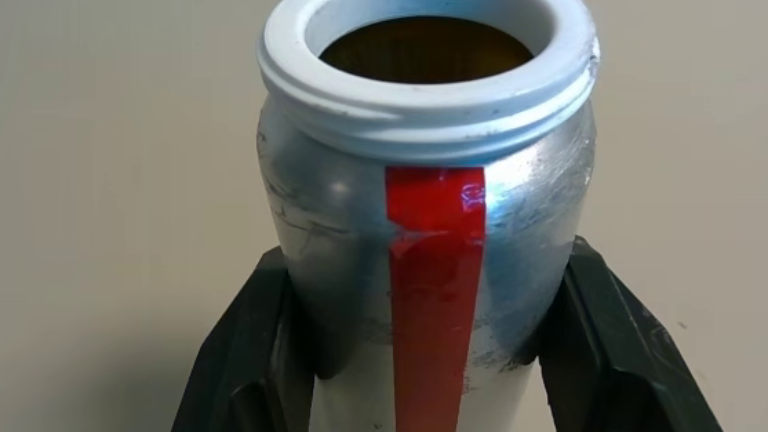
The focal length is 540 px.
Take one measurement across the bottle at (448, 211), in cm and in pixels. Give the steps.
True size ≈ 4.7 cm
Opposite edges: (272, 211), (579, 211)
Size in the image = 579 − 272 = 307 px
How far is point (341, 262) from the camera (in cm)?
8.0
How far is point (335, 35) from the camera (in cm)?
8.9
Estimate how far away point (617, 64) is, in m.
0.314
